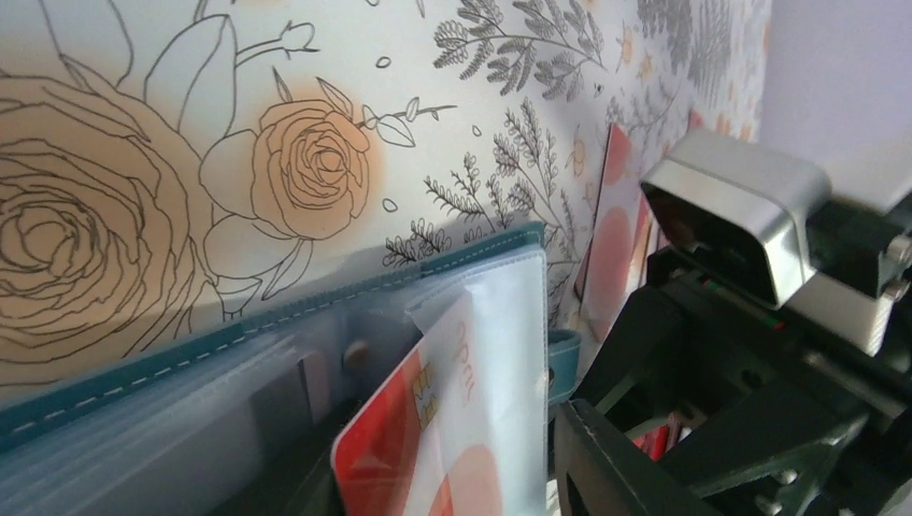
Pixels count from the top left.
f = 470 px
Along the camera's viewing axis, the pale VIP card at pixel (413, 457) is 3.8 inches out.
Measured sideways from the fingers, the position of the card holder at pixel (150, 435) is 1.8 inches to the left.
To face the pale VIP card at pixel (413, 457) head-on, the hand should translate 0.4 inches to the left and 0.2 inches down.
